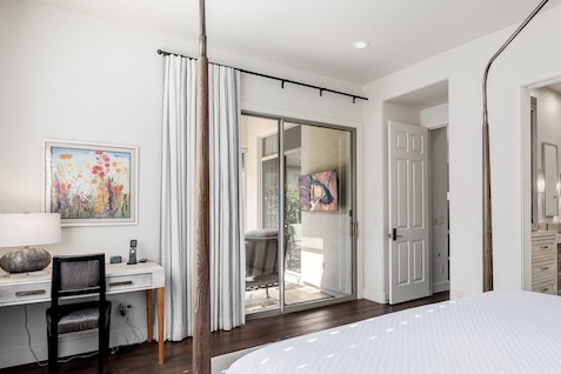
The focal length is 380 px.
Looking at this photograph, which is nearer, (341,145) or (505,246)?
(505,246)

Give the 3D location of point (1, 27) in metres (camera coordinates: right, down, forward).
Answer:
(-2.08, -1.19, 2.99)

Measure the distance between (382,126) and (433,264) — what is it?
207cm

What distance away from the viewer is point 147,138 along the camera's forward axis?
3471 millimetres

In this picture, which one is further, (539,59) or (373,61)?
(373,61)

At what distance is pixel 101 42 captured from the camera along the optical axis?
11.0 ft

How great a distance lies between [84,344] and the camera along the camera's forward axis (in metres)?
3.11

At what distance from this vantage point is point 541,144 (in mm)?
4578

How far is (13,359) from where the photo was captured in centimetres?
287

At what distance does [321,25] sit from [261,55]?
0.87 m

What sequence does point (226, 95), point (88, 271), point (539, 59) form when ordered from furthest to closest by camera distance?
point (226, 95), point (539, 59), point (88, 271)

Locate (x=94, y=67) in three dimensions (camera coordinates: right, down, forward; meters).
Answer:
(-1.56, -1.00, 3.31)

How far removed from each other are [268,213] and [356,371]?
328cm

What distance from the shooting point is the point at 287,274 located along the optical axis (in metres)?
4.31

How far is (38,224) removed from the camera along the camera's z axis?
2631 millimetres

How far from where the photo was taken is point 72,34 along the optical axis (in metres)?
3.24

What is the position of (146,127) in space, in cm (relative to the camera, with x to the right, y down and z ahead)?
(-119, -53, 347)

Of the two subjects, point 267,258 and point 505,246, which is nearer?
point 505,246

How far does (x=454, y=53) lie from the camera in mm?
3818

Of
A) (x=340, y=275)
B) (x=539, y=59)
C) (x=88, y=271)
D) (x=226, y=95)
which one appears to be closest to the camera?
(x=88, y=271)

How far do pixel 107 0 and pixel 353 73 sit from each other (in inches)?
104

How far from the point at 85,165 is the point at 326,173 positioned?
104 inches

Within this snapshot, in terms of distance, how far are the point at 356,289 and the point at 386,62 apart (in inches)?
108
